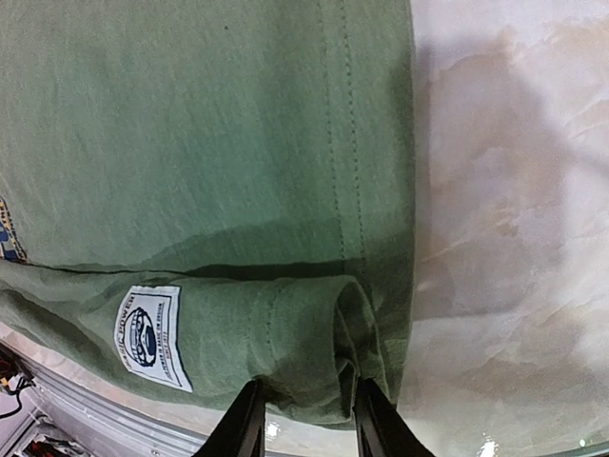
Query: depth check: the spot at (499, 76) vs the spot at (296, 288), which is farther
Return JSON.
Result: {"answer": "spot at (296, 288)"}
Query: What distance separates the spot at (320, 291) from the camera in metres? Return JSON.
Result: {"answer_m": 0.089}
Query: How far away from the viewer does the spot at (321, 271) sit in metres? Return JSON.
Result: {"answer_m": 0.106}
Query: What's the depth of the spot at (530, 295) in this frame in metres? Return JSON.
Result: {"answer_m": 0.089}
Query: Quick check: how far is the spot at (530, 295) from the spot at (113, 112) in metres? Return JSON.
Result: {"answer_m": 0.160}
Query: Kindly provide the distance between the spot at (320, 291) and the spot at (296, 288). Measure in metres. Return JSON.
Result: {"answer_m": 0.007}
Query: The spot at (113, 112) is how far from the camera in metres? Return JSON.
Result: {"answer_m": 0.100}
